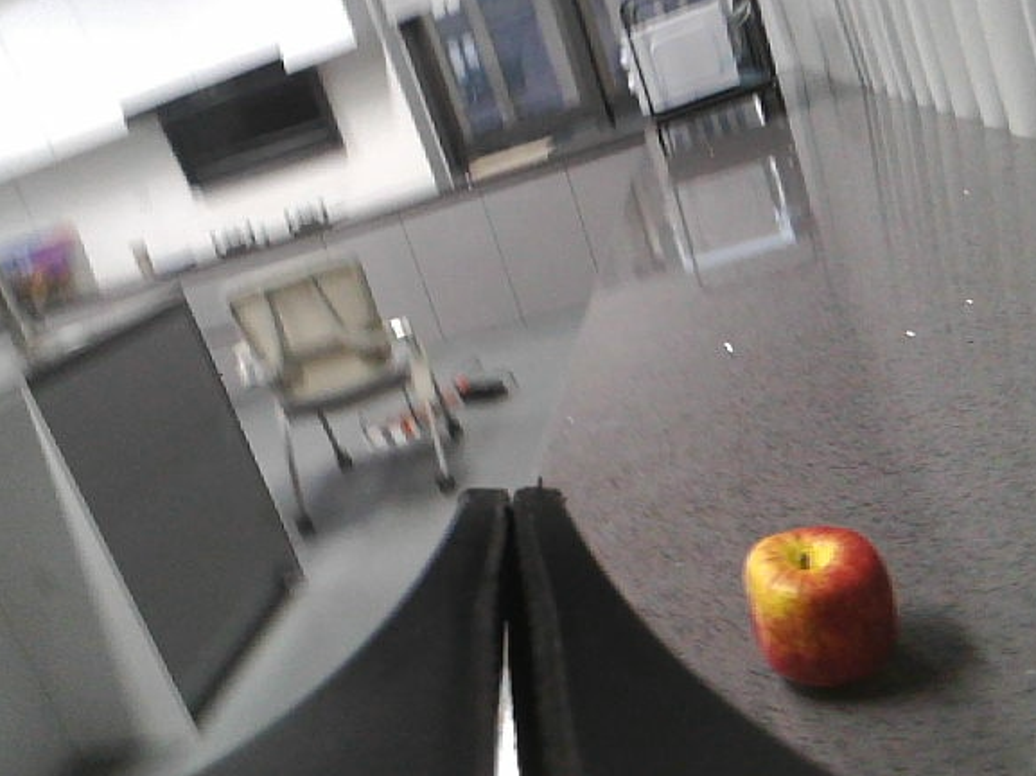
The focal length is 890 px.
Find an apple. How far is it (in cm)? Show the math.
Pixel: (819, 604)
Edge pixels: (752, 620), (893, 592)
Size in the image = √((893 - 752)² + (620 - 592)²) = 144 px
Real size ≈ 6.4 cm
Distance from the camera = focal length · real size / size in the image = 890 · 6.4 / 144 = 39.6 cm
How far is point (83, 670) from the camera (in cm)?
201.1
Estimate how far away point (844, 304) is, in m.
0.925
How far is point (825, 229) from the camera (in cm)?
123.3
